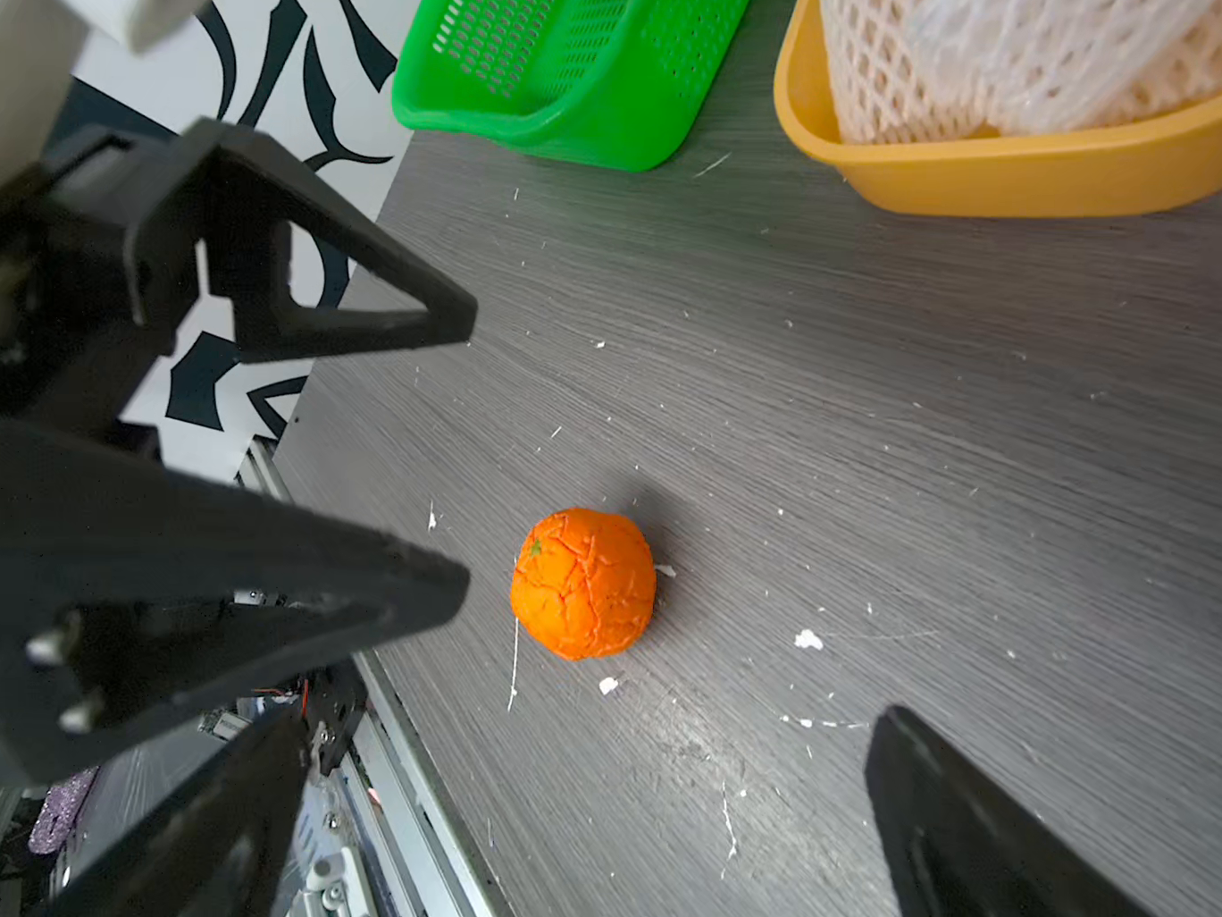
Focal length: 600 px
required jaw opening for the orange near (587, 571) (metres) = 0.064
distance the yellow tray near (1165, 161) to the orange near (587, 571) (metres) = 0.230
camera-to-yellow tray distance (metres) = 0.172
